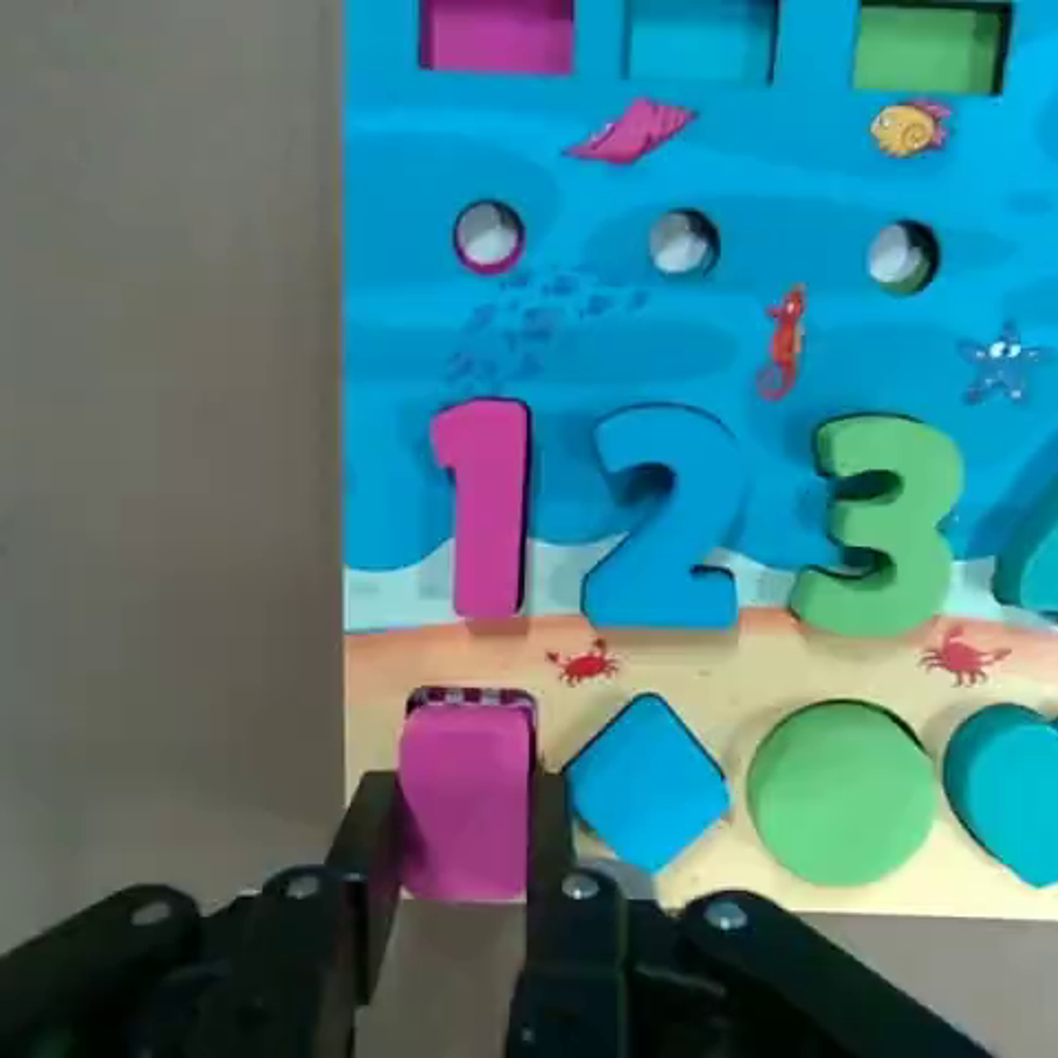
If the photo were rotated 180 degrees, which side of the teal heart would the green circle be on, right or left?

Right

Trading the positions of the green circle and the teal heart, which of them, the green circle or the teal heart, moves to the left?

The teal heart

